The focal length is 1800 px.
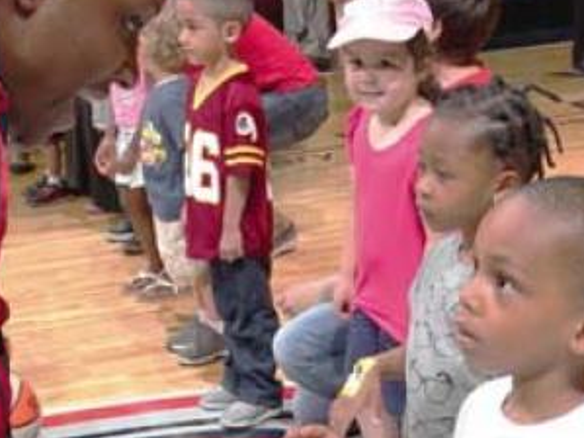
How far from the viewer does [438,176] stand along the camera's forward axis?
260 centimetres

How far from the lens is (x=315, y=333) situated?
346 centimetres

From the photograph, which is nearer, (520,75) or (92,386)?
(92,386)

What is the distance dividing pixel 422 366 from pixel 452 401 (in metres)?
0.07

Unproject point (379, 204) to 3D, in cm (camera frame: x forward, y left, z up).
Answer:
(306, -15, 2)

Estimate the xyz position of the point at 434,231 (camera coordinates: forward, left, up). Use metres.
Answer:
(2.70, -0.21, -0.02)

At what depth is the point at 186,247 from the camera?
13.2 feet

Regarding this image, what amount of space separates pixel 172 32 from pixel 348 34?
95cm

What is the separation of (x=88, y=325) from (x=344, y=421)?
2.21 m

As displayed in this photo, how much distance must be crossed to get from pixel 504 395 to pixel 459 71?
1.54 metres

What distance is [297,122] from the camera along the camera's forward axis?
15.7 ft

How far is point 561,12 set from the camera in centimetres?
944

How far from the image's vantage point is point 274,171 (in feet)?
21.6

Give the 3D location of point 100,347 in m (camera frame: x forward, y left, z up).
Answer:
(4.52, 0.48, -0.32)

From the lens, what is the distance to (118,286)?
5131 mm

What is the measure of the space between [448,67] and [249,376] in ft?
3.32

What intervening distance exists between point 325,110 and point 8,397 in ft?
12.1

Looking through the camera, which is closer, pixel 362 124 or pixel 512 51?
pixel 362 124

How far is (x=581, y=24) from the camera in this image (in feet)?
27.7

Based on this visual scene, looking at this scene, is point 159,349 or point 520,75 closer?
point 159,349

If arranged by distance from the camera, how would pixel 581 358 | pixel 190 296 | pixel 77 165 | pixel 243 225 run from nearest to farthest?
pixel 581 358, pixel 243 225, pixel 190 296, pixel 77 165

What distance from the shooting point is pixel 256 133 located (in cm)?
387

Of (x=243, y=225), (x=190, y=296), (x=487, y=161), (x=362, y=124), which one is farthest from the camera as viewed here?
(x=190, y=296)
